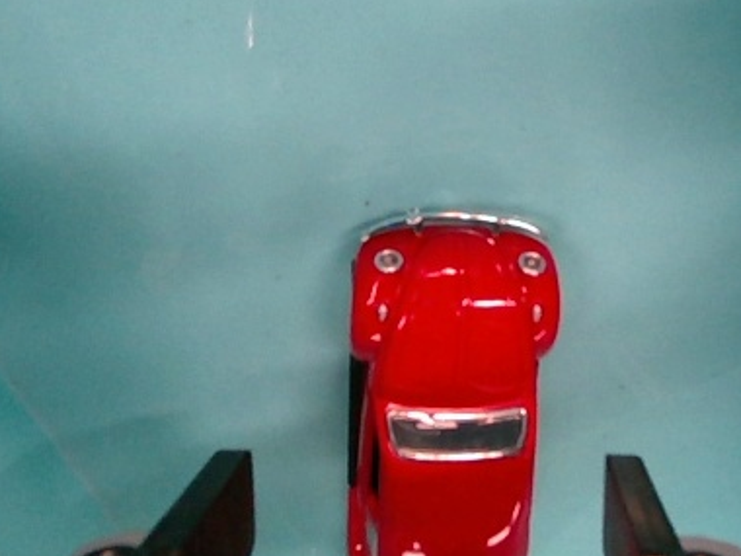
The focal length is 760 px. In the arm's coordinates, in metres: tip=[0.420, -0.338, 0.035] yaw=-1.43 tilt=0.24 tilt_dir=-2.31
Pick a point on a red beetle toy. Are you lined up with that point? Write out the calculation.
Red beetle toy: at (453, 289)
Where the gripper would land: (432, 484)
Error right in the image ≈ 0.007 m
Error up in the image ≈ 0.040 m
Image right, in the arm's axes = (cos(yaw), sin(yaw)) = (cos(-1.43), sin(-1.43)) = (0.140, -0.990)
Image up, in the arm's axes = (-sin(yaw), cos(yaw)) = (0.990, 0.140)
Move = error right × image right + error up × image up = 0.007 × (0.140, -0.990) + 0.040 × (0.990, 0.140) = (0.041, -0.001) m
Goal = tip + move = (0.420, -0.338) + (0.041, -0.001) = (0.461, -0.339) m
Length of the move = √(0.041² + (-0.001)²) = 0.041 m
Lined up (within 0.02 m)? 0.041 ≥ 0.02, so no
